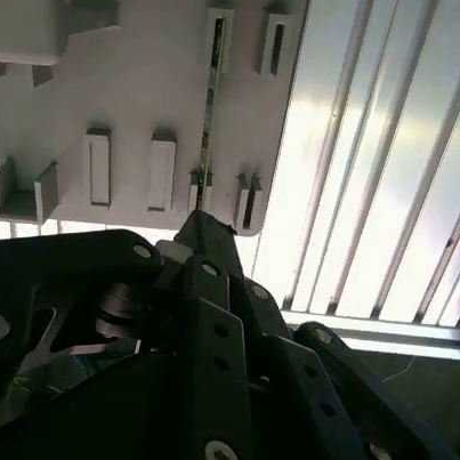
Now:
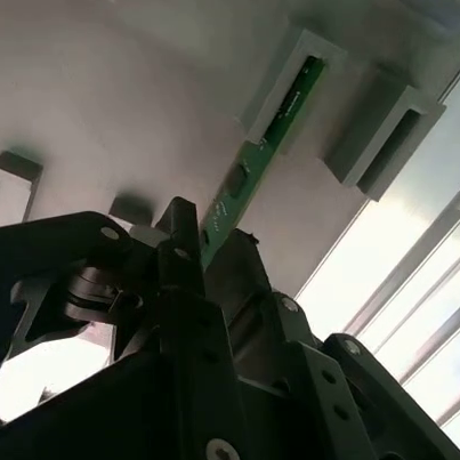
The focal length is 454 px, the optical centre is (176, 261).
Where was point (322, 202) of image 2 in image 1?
[263, 95]
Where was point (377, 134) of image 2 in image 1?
[266, 45]
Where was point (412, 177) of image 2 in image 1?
[311, 64]
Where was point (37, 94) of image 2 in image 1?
[95, 86]
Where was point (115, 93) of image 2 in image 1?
[133, 72]
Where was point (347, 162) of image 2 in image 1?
[260, 65]
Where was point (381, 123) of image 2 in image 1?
[266, 39]
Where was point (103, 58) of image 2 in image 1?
[122, 57]
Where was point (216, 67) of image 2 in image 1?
[179, 42]
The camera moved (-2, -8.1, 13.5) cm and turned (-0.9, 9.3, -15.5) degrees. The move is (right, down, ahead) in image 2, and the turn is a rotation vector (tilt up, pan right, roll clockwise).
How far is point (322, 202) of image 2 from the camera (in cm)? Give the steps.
Match in image 1: (263, 95)
Lens distortion: small
With the camera's turn undone = (263, 95) rotated by (0.9, -9.3, 15.5) degrees = (230, 110)
Shift in x = 230 − 322 = -92 px
Pixels from centre = 230 − 176 = 54 px
Depth = (focal length × move right − pixels from centre × move ahead) / shift = (454 × (-2) − 54 × 13.5) / (-92) = (-908 − 729) / (-92) = -1637 / (-92) = 17.8 cm
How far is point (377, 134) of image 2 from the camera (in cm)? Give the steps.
Match in image 1: (266, 45)
Lens distortion: small
With the camera's turn undone = (266, 45) rotated by (0.9, -9.3, 15.5) degrees = (246, 64)
Shift in x = 246 − 377 = -131 px
Pixels from centre = 246 − 176 = 70 px
Depth = (focal length × move right − pixels from centre × move ahead) / shift = (454 × (-2) − 70 × 13.5) / (-131) = (-908 − 945) / (-131) = -1853 / (-131) = 14.1 cm
